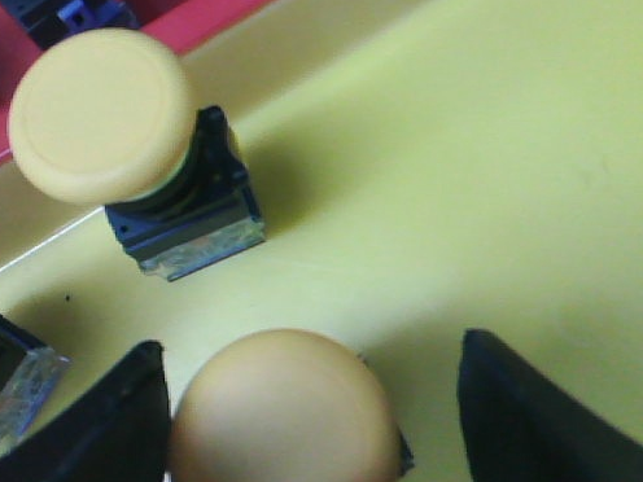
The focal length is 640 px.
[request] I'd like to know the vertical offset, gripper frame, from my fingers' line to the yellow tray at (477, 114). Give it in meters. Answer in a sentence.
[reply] Measured in the wrist cam image, the yellow tray at (477, 114)'s vertical distance from the end effector's aim line is 0.028 metres up.
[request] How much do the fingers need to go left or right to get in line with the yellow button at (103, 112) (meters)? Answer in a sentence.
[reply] The lateral shift required before the jaws line up with the yellow button at (103, 112) is 0.044 metres left.
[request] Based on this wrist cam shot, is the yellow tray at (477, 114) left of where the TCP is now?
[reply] no
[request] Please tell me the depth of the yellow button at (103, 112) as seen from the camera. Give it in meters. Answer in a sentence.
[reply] Relative to the camera, the yellow button at (103, 112) sits at a depth of 0.128 metres.
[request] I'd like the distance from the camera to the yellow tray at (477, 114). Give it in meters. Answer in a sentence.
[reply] The camera is separated from the yellow tray at (477, 114) by 0.201 metres.
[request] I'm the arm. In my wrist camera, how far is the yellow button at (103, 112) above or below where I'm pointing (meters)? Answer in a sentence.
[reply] In the gripper's frame, the yellow button at (103, 112) sits relative to its pointing line, up or down, at 0.044 metres up.
